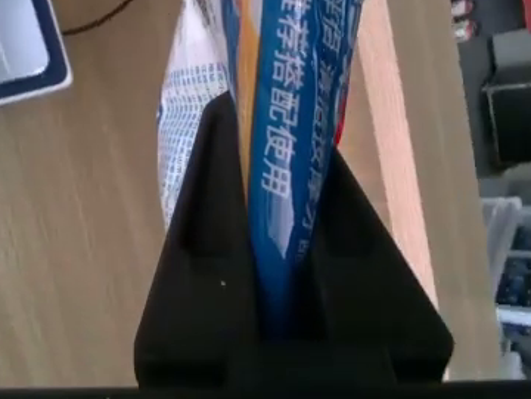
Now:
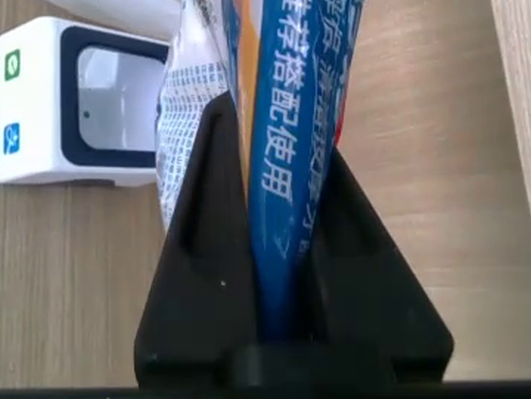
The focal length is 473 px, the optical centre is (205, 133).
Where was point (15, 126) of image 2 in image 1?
out of view
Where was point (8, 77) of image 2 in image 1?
out of view
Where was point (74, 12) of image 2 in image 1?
out of view
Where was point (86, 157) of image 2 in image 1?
out of view
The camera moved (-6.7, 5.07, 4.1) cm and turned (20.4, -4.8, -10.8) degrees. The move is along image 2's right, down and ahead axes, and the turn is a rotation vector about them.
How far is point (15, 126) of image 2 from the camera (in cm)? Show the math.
Match in image 1: out of view, so can't triangulate
Depth by eye ≈ 29.7 cm
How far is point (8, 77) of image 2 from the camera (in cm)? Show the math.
Match in image 1: out of view, so can't triangulate
Depth by eye ≈ 30.7 cm
